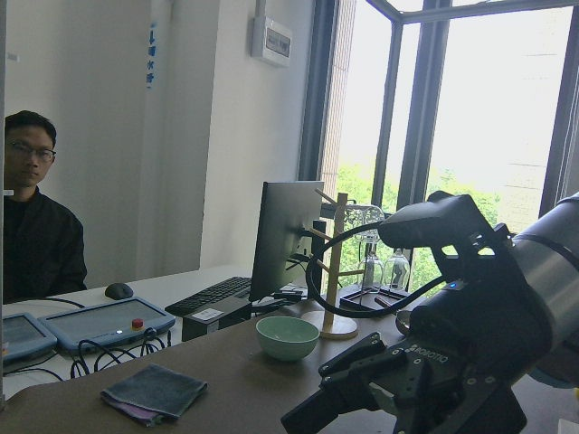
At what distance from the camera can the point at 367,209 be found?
1.026m

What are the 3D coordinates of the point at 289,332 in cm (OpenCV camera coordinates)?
(0.0, 24.9, 92.8)

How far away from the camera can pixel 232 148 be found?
274.0cm

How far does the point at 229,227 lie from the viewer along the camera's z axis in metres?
2.821

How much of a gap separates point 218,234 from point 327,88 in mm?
1474

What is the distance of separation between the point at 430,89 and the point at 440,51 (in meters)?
0.250

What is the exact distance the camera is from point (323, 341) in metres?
0.977

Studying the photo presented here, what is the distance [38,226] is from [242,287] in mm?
801

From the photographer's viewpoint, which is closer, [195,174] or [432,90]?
[195,174]

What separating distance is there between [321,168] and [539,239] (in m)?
3.111

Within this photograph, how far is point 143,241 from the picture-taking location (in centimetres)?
275.8

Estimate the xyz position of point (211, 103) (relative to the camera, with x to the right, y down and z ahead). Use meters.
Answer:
(-0.470, -0.694, 2.518)

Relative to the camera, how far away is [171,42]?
2635 mm

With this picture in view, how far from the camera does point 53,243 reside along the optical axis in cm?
161.2

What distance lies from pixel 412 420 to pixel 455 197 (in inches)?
6.52

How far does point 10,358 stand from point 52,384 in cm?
32.0

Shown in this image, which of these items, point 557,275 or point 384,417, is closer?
point 557,275

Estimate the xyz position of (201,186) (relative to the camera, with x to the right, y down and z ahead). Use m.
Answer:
(-0.546, -0.202, 2.594)

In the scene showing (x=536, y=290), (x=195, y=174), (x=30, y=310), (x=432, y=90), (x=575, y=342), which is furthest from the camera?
(x=432, y=90)

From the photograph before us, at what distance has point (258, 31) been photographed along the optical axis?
2.741 m

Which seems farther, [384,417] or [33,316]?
[33,316]

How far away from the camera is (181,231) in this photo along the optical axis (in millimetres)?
2700

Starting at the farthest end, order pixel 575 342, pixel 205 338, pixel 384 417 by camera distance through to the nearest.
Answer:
1. pixel 205 338
2. pixel 384 417
3. pixel 575 342
